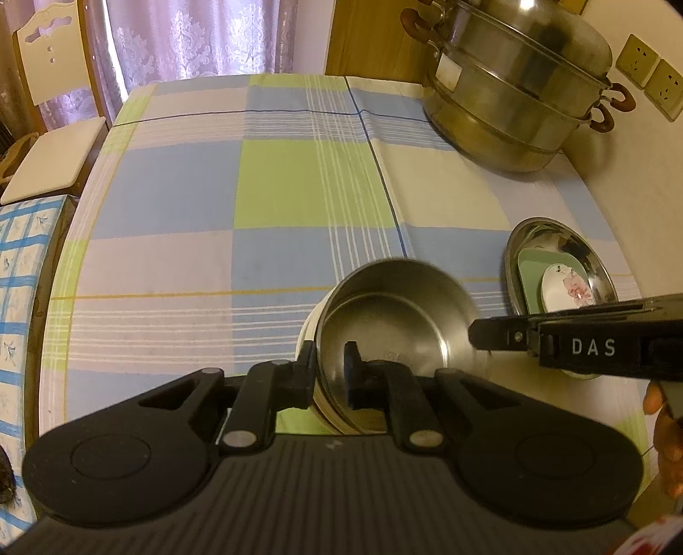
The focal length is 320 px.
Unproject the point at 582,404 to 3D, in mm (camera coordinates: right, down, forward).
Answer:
(296, 160, 271)

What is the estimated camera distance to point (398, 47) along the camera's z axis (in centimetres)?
46.6

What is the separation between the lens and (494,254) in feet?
1.164

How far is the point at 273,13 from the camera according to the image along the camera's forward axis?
37.98 inches

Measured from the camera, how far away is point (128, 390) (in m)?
0.221

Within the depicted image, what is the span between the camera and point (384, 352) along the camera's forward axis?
19.7cm

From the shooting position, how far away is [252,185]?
1.146ft

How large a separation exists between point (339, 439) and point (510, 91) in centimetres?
43.3

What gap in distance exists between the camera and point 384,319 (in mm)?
204

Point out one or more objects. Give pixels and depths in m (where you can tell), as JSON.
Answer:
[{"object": "blue-patterned cloth", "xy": [17, 273]}, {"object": "tall steel steamer pot", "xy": [512, 98], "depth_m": 0.322}, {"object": "cream bowl", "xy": [308, 337]}, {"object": "steel bowl", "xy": [397, 316], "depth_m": 0.206}, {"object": "steel plate", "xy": [534, 239], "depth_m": 0.347}, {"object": "checked tablecloth", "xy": [278, 184], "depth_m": 0.356}]

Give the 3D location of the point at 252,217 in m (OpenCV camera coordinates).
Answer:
(-0.088, -0.058, 0.329)

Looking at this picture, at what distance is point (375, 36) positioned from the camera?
0.445m

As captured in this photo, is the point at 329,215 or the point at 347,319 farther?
the point at 329,215

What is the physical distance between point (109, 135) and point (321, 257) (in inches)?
15.12

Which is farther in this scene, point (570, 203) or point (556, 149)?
point (570, 203)

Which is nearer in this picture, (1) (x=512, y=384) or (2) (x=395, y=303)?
(2) (x=395, y=303)

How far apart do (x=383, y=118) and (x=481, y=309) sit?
0.323 metres

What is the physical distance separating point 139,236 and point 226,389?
0.278 metres
